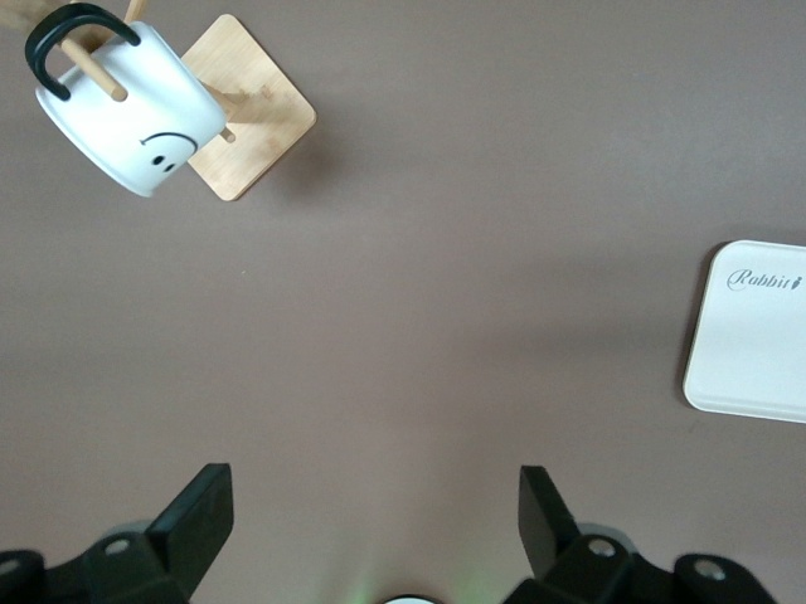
> Is the black handle left or right of the gripper, and by how much? Use inches. No need to be exact.
Left by 8 in
> Teleop question: on the wrist feed, do I drive up or down to aim at the black handle?
Up
> What is the depth gap between the gripper fingertips and the black handle, along the approach direction only? Use inches. No need to be exact.
About 6 in
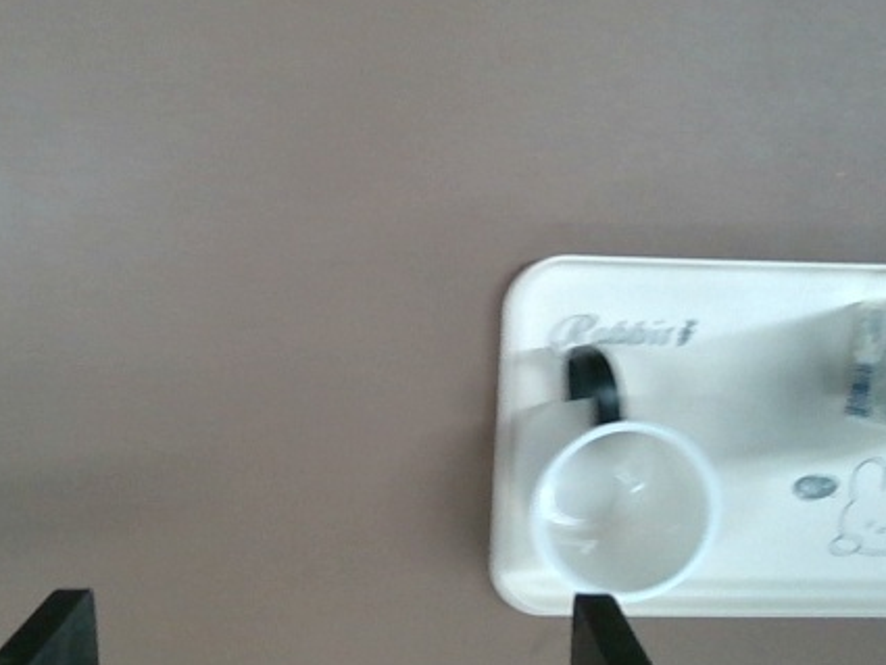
> Is the cup at pixel (624, 499) left or right of the gripper, and by how much? Use inches. No need to be exact.
Right by 6 in
> Teleop question: on the wrist feed, do I drive up or down to aim at the black handle?
Up
> What is the depth gap between the gripper fingertips and the black handle, along the approach direction only? Use inches. No need to be exact.
About 11 in
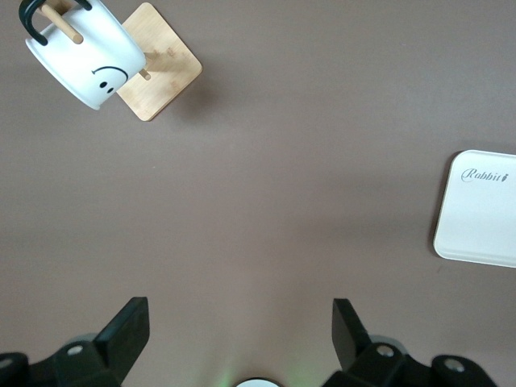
> Is the white cup left or right of the gripper, and by how much? Use inches. No need to be exact.
Left by 7 in
> Teleop question: on the wrist feed, do I drive up or down to aim at the white cup?
Up
> What is the depth gap between the gripper fingertips and the white cup, along the approach direction only? Use inches. No need to be exact.
About 7 in
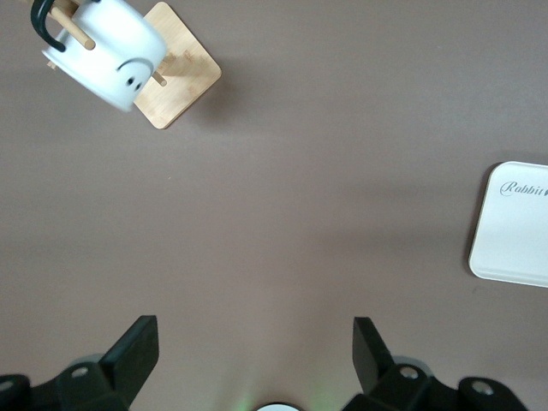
> Is the white cup left or right of the gripper, and by how much? Use inches. No need to be exact.
Left by 6 in
> Teleop question: on the wrist feed, do I drive up or down to aim at the white cup?
Up
> What is the depth gap between the gripper fingertips and the white cup, along the approach direction only? Use inches. No need to be exact.
About 7 in
